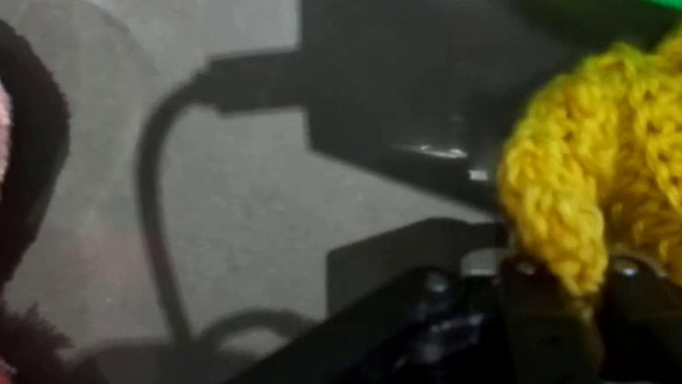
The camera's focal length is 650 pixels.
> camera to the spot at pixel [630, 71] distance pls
14.7 cm
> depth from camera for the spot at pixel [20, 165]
19.8 cm
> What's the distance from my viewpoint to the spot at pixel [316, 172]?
18.2 cm
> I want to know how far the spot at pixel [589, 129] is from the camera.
14.1 cm
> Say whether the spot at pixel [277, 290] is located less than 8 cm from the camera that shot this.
No
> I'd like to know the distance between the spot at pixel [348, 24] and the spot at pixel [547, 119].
6.0 cm
